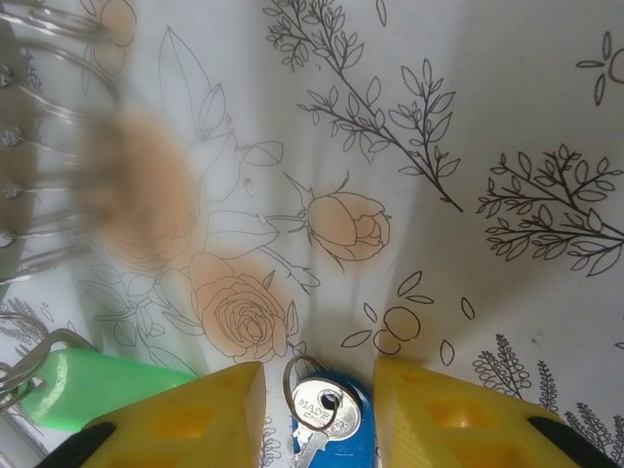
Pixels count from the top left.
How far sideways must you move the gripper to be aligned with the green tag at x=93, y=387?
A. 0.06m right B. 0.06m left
B

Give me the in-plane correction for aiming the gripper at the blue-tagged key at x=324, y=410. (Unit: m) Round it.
0.00m right / 0.01m down

